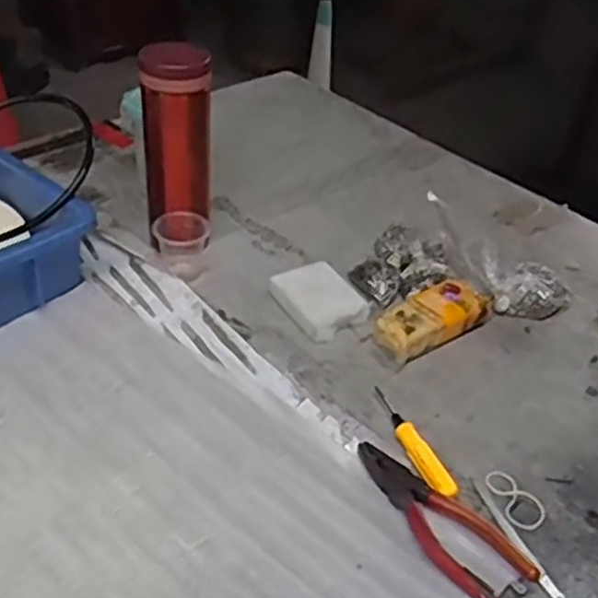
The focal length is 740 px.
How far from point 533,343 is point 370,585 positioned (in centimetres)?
29.4

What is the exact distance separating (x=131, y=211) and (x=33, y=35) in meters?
1.846

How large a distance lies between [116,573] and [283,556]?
4.11 inches

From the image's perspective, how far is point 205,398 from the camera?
22.42 inches

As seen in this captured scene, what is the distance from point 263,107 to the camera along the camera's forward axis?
37.95 inches

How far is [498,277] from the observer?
682mm

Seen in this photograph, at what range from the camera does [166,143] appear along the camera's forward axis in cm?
65.7

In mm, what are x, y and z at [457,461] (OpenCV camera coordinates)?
(116, 119, 533)

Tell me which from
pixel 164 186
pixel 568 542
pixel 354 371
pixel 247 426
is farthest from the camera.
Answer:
pixel 164 186

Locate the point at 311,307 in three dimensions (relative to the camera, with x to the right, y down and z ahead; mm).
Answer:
(11, 8, 643)

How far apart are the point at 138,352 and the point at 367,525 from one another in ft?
0.791

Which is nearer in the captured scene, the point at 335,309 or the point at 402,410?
the point at 402,410

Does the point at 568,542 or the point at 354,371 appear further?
the point at 354,371

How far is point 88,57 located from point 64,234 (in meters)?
1.955

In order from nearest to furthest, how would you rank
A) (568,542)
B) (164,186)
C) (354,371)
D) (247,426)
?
(568,542) → (247,426) → (354,371) → (164,186)

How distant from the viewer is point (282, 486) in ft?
1.656

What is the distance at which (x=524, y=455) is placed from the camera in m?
0.545

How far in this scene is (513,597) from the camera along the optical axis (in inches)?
17.59

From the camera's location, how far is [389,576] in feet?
1.473

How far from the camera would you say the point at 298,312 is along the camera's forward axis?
652mm

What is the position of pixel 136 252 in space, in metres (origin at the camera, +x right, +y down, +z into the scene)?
(-0.153, -0.044, 0.706)

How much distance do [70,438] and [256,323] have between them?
19.5 cm

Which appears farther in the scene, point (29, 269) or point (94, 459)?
point (29, 269)
